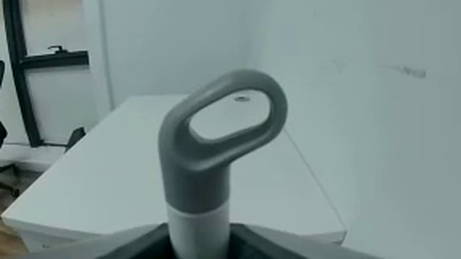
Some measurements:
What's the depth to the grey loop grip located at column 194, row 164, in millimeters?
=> The grey loop grip located at column 194, row 164 sits about 75mm away.
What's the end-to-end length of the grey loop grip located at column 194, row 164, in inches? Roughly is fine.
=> I'd guess 2in.
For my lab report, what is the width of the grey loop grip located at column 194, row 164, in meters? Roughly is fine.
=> Just about 0.03m.
